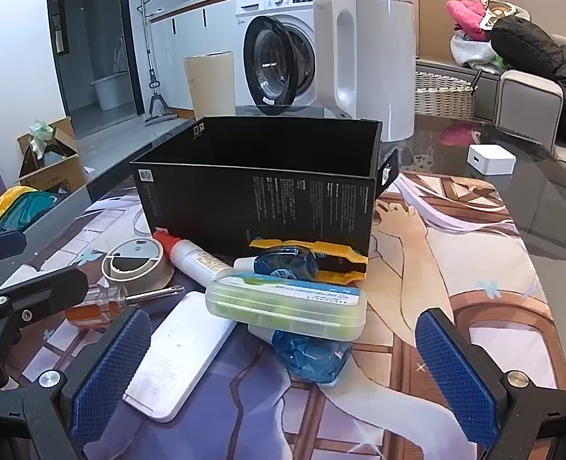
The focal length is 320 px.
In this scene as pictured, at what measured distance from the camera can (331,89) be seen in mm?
362

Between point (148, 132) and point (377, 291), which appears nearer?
point (377, 291)

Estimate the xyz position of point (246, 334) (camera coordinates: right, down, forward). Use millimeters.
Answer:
(-21, 60, 177)

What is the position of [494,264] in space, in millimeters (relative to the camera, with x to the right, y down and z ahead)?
(160, 27, 205)

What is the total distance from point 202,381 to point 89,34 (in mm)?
4832

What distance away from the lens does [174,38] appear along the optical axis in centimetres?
188.9

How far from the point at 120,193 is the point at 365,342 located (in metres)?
0.308

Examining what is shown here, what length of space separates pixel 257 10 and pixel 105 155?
1.288 m

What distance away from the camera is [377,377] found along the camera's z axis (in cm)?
14.7

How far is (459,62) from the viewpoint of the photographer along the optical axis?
1.005m

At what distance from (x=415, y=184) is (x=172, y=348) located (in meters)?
0.271

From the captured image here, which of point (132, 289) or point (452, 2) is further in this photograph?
point (452, 2)

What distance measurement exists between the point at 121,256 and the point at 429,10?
170.1 cm

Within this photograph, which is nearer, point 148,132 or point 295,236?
point 295,236

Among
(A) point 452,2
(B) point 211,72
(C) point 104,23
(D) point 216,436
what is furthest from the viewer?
(C) point 104,23

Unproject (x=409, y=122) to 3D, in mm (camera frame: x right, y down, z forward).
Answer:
(187, -157, 430)

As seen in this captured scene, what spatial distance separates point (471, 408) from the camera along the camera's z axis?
6.4 centimetres

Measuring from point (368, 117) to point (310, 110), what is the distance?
0.636 ft

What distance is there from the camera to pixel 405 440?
4.58 inches

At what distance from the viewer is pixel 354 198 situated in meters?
0.178

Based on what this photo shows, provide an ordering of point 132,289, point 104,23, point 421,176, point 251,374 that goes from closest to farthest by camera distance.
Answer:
point 251,374 → point 132,289 → point 421,176 → point 104,23

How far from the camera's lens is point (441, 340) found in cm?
8.8

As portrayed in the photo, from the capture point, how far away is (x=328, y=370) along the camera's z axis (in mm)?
142
